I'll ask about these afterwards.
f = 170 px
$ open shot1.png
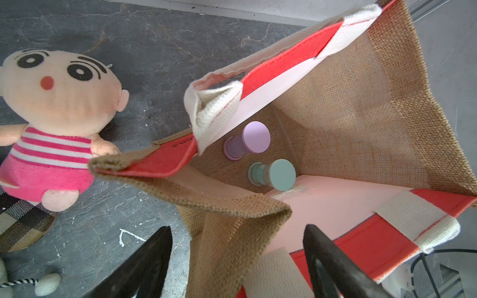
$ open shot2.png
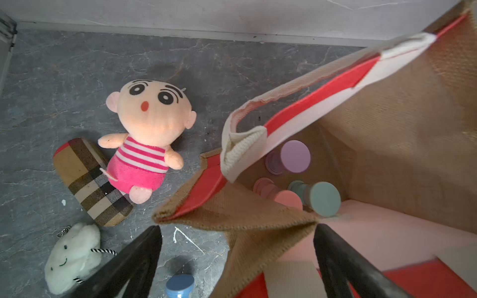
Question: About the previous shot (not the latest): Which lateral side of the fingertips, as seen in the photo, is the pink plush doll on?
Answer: left

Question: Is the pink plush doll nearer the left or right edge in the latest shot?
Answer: left

